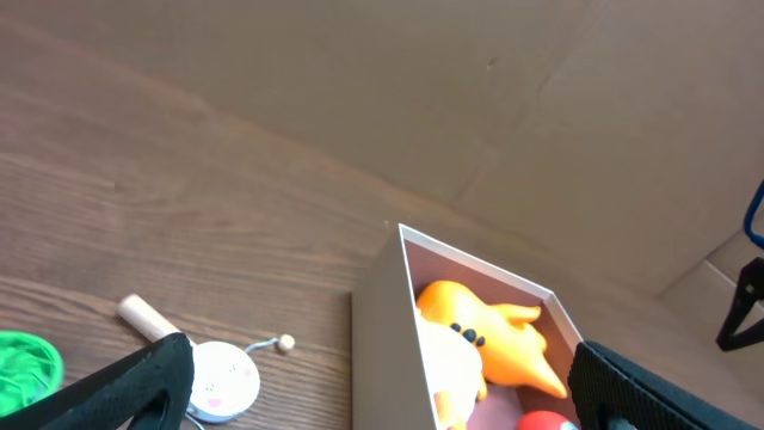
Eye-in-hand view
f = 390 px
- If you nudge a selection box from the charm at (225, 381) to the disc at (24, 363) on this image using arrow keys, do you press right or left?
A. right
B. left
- B
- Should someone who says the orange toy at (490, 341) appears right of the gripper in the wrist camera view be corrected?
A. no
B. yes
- A
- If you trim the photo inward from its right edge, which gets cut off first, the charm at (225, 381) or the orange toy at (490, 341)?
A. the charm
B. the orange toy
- B
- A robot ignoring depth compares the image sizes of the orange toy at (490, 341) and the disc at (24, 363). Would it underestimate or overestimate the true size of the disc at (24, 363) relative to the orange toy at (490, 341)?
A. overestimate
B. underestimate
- A
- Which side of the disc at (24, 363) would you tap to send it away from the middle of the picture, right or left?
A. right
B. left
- A
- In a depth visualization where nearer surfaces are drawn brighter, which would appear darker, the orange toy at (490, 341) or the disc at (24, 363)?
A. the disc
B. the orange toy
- B
